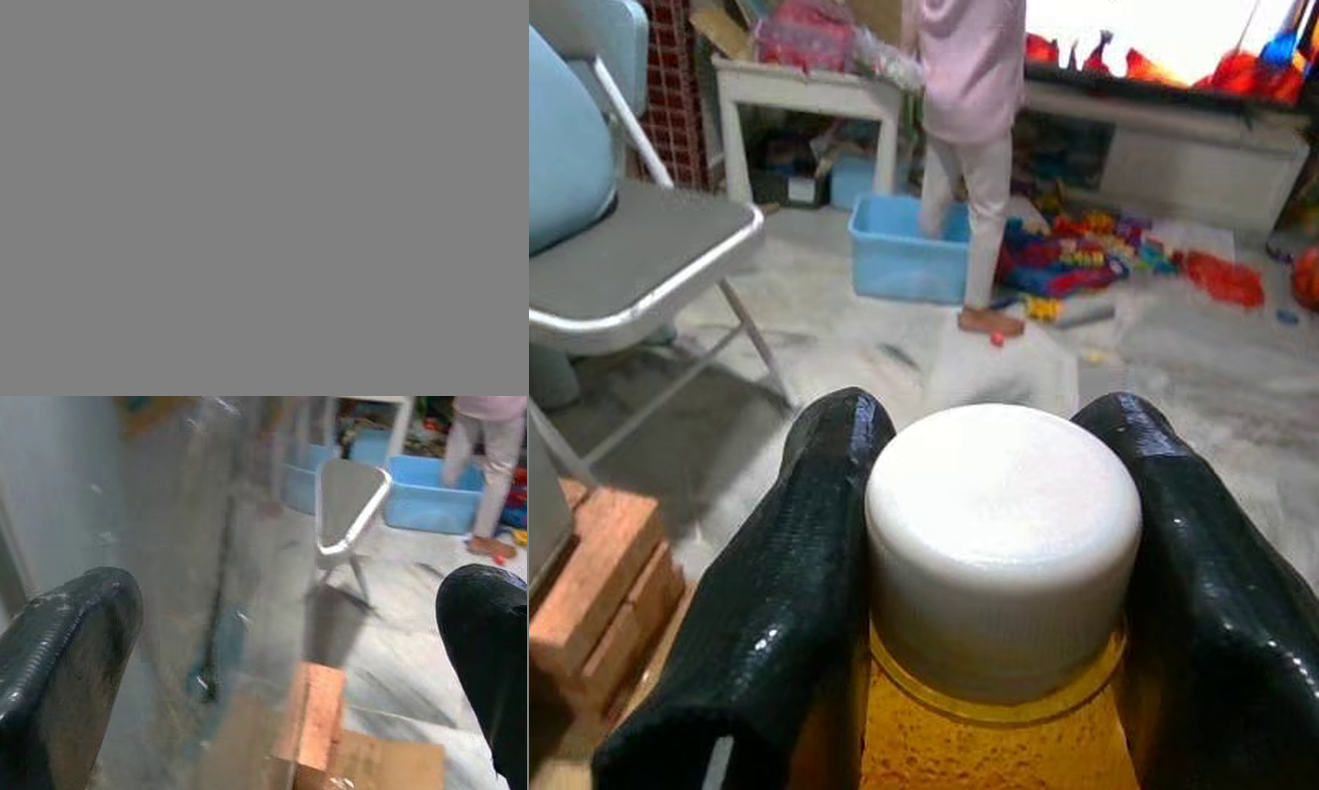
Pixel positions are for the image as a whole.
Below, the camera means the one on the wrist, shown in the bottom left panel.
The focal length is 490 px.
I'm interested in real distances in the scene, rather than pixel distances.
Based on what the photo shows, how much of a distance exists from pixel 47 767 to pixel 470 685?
70mm

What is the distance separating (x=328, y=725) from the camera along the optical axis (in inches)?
34.01

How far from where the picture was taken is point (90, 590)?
82mm

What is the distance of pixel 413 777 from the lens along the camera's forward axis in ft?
3.240

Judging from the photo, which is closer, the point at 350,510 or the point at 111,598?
the point at 111,598

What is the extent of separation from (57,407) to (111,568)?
34mm

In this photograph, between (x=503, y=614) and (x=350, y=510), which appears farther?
(x=350, y=510)

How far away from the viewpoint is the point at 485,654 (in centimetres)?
8.3

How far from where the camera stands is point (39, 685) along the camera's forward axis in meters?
0.062

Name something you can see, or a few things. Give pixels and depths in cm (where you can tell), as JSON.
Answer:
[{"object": "folding chair", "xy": [346, 513], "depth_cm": 95.8}, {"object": "shiny silver fridge", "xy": [52, 494]}, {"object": "person", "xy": [497, 399]}, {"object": "blue bin", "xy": [418, 507]}]

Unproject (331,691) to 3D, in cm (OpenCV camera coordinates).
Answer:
(12.3, 17.8, 91.0)

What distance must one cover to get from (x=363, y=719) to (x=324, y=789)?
0.932 feet

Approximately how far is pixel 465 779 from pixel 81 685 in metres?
1.090

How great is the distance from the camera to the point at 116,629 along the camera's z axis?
88 mm

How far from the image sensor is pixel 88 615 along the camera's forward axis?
0.076 metres

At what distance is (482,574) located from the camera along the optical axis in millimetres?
95

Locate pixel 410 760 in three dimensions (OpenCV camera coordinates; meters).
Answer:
(0.298, 0.338, 1.014)

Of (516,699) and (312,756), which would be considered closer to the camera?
(516,699)
